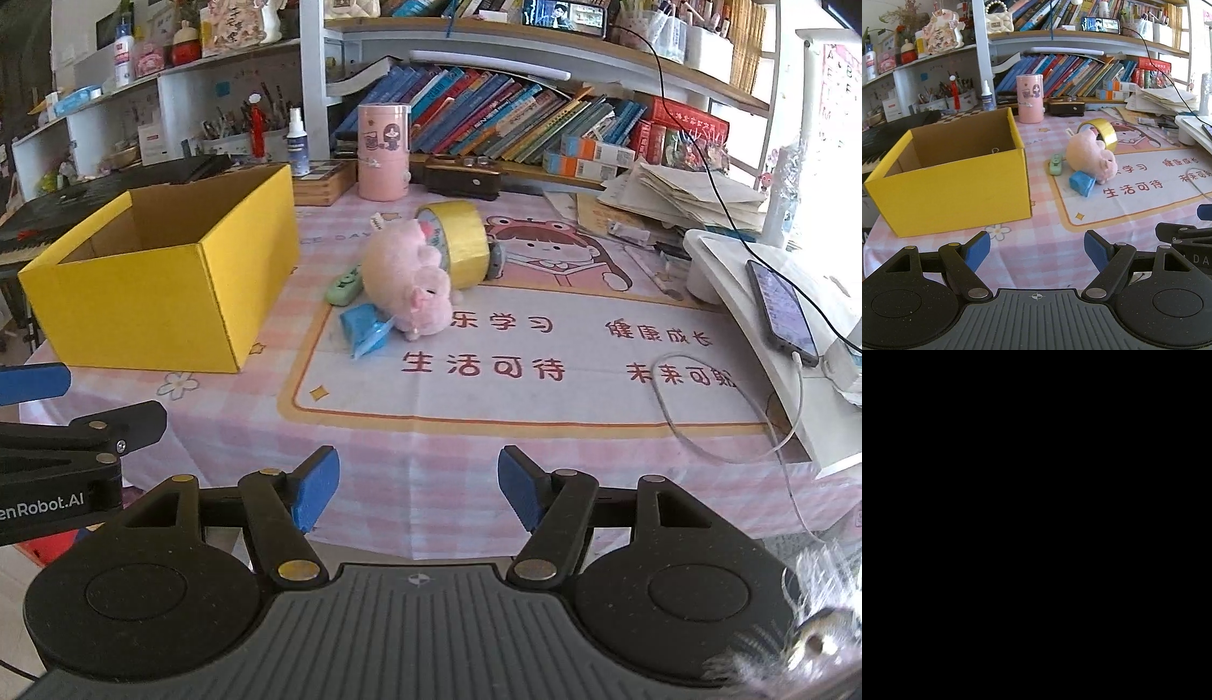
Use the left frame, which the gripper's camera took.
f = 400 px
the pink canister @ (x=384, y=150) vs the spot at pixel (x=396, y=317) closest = The spot at pixel (x=396, y=317)
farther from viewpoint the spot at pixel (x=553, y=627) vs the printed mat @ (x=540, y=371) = The printed mat @ (x=540, y=371)
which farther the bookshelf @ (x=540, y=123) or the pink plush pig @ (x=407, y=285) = The bookshelf
